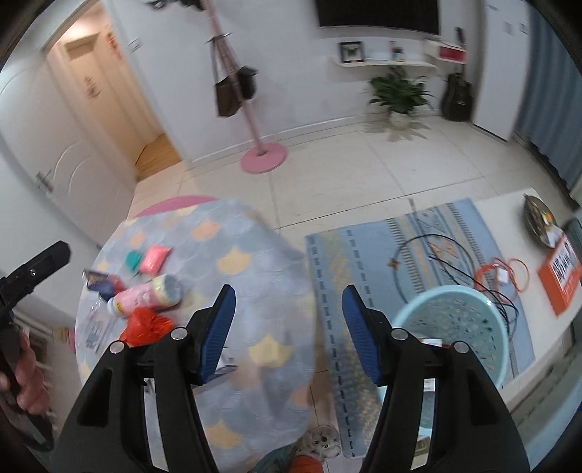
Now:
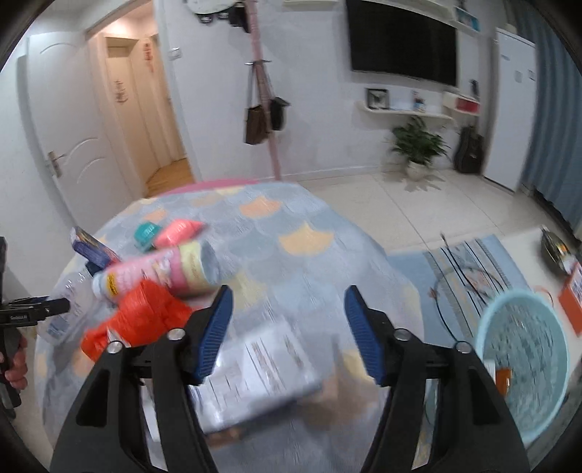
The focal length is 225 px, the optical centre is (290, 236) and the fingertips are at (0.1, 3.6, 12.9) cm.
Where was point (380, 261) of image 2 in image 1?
[282, 277]
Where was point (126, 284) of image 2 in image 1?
[128, 308]
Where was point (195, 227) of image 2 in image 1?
[164, 252]
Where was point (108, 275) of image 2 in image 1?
[116, 302]
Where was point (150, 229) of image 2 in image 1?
[135, 257]
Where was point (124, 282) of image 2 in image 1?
[126, 307]
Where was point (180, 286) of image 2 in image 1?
[157, 306]
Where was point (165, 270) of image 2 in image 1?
[147, 299]
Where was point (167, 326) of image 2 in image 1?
[156, 333]
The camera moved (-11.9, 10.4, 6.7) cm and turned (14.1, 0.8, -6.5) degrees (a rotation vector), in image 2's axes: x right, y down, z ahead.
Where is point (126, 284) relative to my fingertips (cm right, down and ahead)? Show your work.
In image 1: (128, 308)
Lens distortion: too large to triangulate
Depth ≈ 18.4 cm
Right of the camera ≈ -17.1 cm
Down from the camera ≈ 5.0 cm
Offset = (right, down, depth) - fingertips = (-17.1, 5.0, 18.4) - (0.1, 3.6, 12.9) = (-17.2, 1.4, 5.5) cm
Would closing now pinch that exact spot? no
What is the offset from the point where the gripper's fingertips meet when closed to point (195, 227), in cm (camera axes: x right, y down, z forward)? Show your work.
In image 1: (164, 252)
Lens distortion: significant, but it mostly cancels in the depth
Without the rotation = (164, 252) rotated by (-14.1, -0.8, 6.5) degrees = (150, 294)
Shift in y = 294 - 227 = 67 px
Pixels from centre = 294 - 236 = 58 px
Depth = (focal length * move down - pixels from centre * move ahead) / shift = (225 * 10.4 - 58 * 6.7) / 67 = (2340 - 388.6) / 67 = 1951.4 / 67 = 29.1 cm
Right of the camera ≈ -13.1 cm
Down from the camera ≈ -1.3 cm
Offset = (right, down, depth) - fingertips = (-13.1, -1.3, 29.1) - (0.1, 3.6, 12.9) = (-13.2, -4.9, 16.2) cm
Would closing now pinch that exact spot? no
